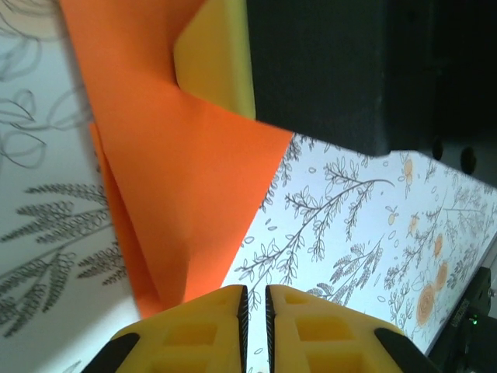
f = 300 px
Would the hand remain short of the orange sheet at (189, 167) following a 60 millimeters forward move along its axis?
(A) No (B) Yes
A
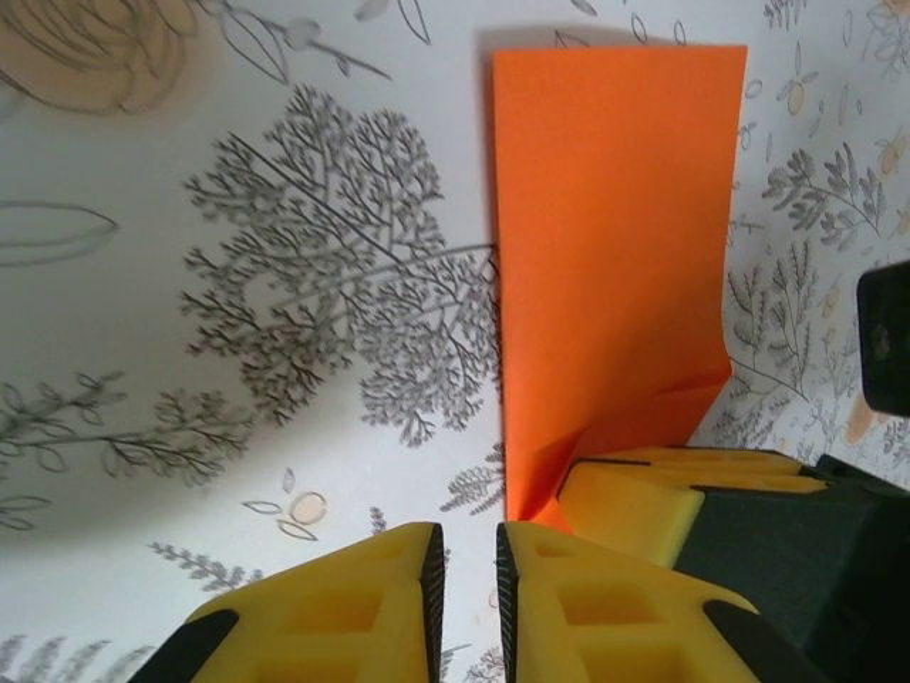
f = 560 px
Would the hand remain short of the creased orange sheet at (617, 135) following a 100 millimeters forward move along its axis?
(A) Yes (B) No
B
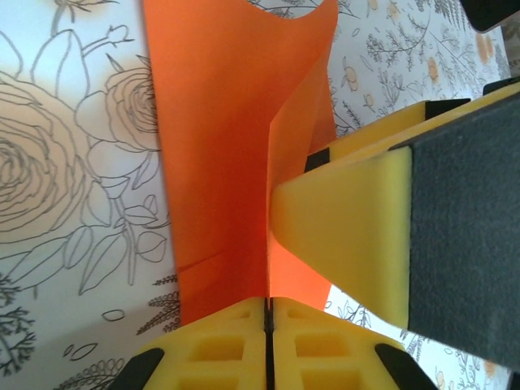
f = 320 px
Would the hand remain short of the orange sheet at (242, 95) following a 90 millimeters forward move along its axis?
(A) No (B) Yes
A
